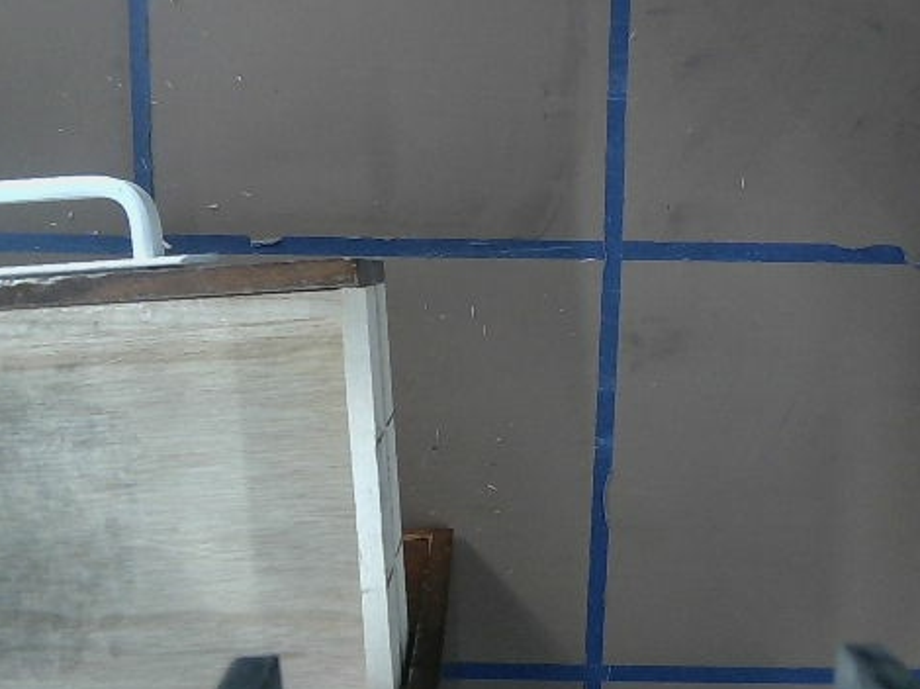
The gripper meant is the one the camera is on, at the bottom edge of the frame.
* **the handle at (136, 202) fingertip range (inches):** 9
